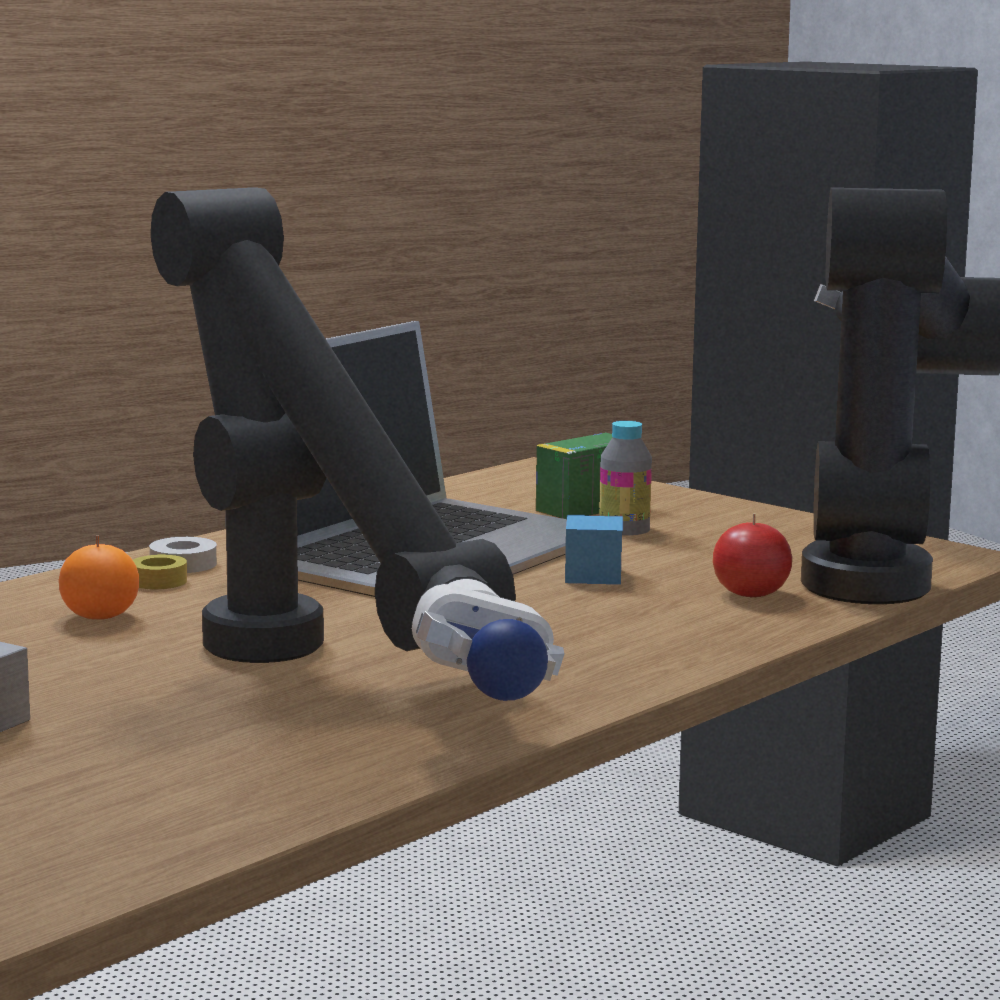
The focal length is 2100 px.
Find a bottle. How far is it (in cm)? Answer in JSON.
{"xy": [626, 478], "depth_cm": 211.4}
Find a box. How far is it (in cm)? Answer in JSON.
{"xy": [570, 476], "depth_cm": 217.6}
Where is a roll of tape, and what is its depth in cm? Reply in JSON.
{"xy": [190, 550], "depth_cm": 198.1}
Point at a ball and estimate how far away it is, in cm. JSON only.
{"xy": [507, 659], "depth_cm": 142.9}
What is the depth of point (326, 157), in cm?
517.1
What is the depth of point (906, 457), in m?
1.897
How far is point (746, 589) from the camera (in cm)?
189.2
